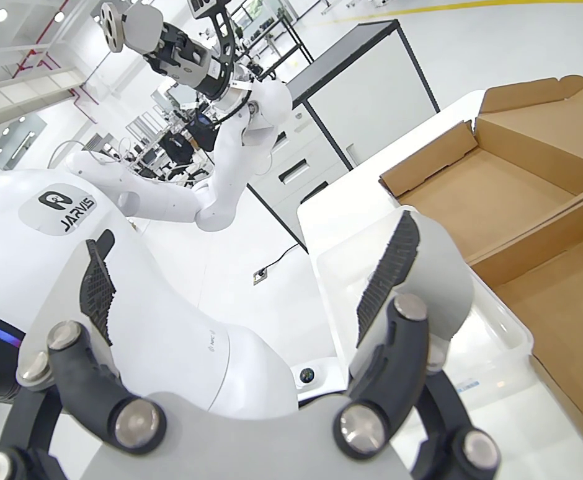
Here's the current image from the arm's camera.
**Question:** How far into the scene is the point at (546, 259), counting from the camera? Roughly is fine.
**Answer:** 448 millimetres.

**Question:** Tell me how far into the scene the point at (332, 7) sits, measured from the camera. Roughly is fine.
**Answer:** 4489 millimetres.

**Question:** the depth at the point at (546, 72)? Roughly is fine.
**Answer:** 1763 millimetres.

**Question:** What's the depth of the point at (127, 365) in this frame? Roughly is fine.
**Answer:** 337 millimetres.

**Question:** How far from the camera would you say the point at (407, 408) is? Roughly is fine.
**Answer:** 65 millimetres.

